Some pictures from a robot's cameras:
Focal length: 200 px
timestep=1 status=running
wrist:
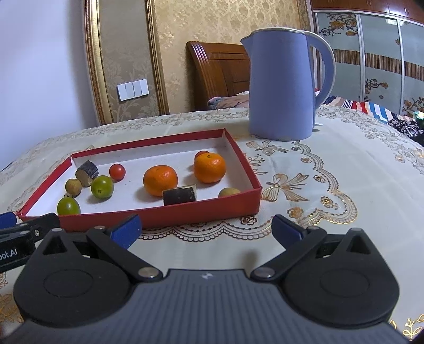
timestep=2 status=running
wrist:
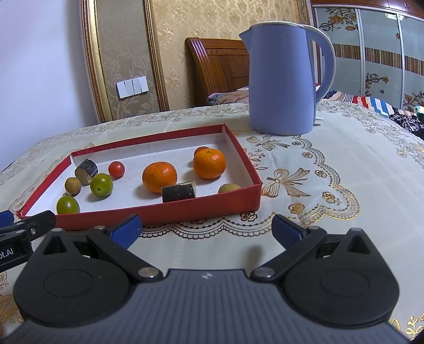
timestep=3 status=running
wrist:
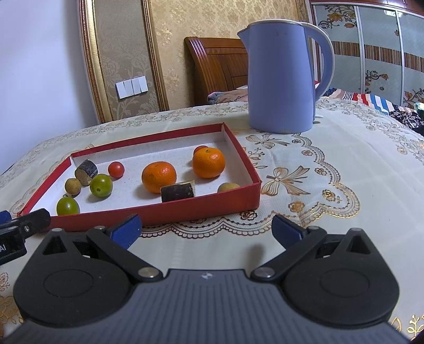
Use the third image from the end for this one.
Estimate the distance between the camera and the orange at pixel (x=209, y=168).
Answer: About 251 mm.
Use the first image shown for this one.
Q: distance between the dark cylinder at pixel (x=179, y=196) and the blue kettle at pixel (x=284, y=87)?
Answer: About 293 mm.
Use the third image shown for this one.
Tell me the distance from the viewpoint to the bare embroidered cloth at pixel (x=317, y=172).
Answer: About 240 mm.
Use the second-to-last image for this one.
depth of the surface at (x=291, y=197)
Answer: About 212 mm.
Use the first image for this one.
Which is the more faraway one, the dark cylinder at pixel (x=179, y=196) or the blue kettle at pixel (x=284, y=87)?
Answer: The blue kettle.
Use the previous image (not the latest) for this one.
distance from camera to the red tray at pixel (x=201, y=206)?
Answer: About 187 mm.
